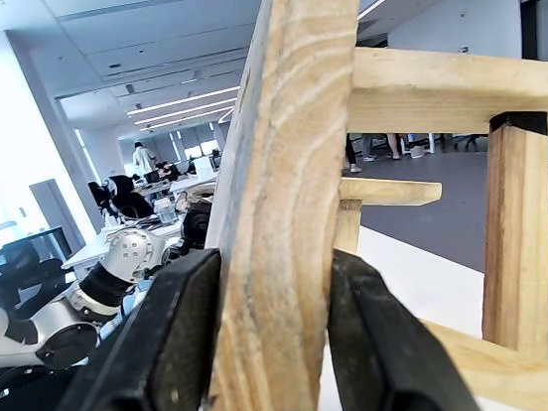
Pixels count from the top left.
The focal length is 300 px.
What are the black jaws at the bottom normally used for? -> gripping objects
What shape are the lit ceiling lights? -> long, thin strips
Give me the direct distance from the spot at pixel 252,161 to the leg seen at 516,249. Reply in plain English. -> Going straight from the spot at pixel 252,161 to the leg seen at 516,249 covers 11.0 cm.
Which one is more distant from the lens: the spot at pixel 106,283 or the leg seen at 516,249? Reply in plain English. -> Of the spot at pixel 106,283 and the leg seen at 516,249, the more remote from the camera is the spot at pixel 106,283.
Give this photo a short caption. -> Robot gripper at a wooden frame in an office
